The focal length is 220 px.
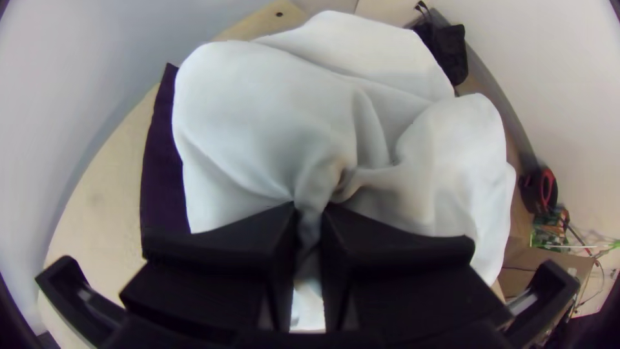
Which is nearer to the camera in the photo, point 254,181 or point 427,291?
point 427,291

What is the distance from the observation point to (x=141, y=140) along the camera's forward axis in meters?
0.17

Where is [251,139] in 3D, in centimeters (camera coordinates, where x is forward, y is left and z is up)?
(9.8, 2.6, 0.4)

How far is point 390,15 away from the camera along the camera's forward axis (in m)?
0.71

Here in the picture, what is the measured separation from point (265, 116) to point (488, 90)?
1.77m

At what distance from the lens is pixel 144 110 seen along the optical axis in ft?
0.56

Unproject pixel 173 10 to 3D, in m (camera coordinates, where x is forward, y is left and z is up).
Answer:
(0.178, 0.155, 0.156)

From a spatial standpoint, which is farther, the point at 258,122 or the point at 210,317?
the point at 258,122

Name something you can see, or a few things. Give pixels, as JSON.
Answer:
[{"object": "green circuit board", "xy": [548, 236]}]

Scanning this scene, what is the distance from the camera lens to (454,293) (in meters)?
0.03

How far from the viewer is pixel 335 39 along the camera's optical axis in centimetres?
13.3

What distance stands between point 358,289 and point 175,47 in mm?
305

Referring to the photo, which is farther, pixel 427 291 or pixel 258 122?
pixel 258 122

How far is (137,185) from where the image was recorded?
161mm

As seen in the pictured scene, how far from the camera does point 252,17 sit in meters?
0.19

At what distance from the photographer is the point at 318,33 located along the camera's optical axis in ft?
0.43

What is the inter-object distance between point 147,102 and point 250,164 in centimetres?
16.1
